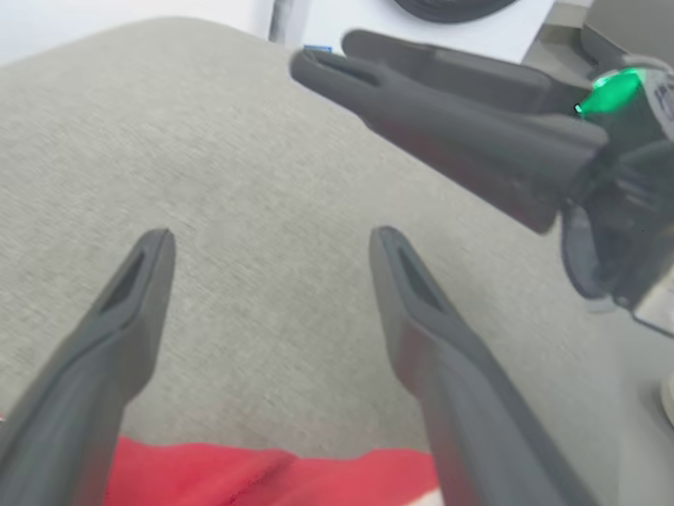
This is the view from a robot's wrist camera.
> What is the depth value of the garment at (253,498)? I need it in cm.
15.5 centimetres.
> Using depth, how far is the garment at (253,498) from pixel (219,94)? I need it in cm.
31.8 centimetres.
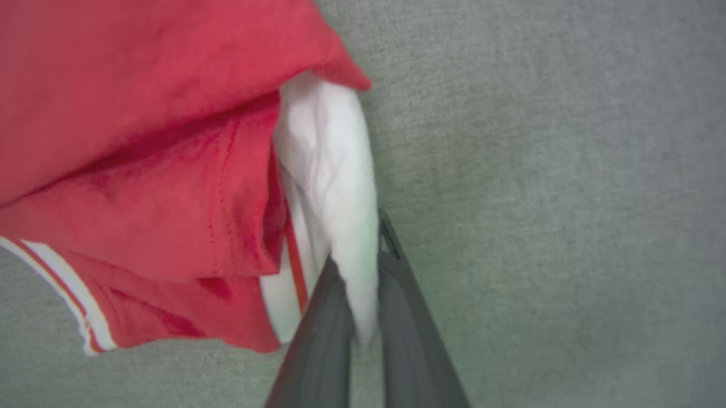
> What is the depth value of pixel (535,274)? I need it in cm.
10.7 centimetres.
> Using depth, how far is pixel (638,181) from pixel (588,108)? I need it in cm.
3.4 centimetres.
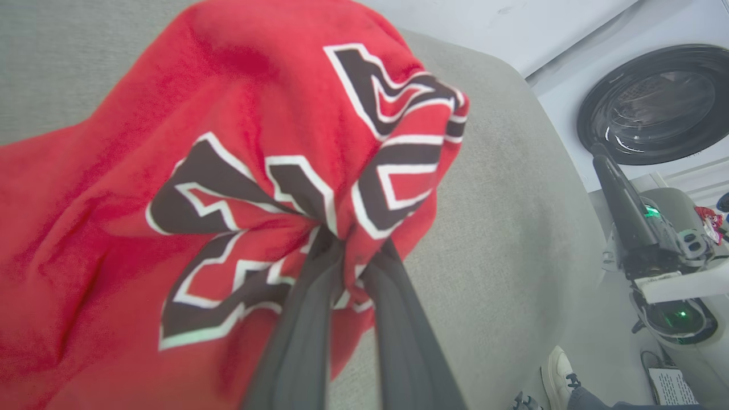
> What is the depth value of pixel (451,353)? I need it in cm.
24.9 centimetres.
> Using depth, how far is pixel (514,115) from pixel (571,255)? I need it in cm.
24.9 centimetres.
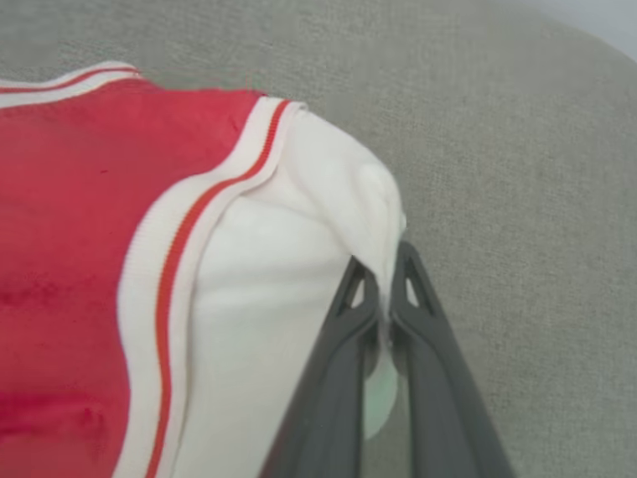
> What is the depth value of pixel (440,169)? I need it in cm.
22.1 centimetres.
> Using depth, how far is pixel (555,359) from pixel (440,169)? I need it in cm.
12.2 centimetres.
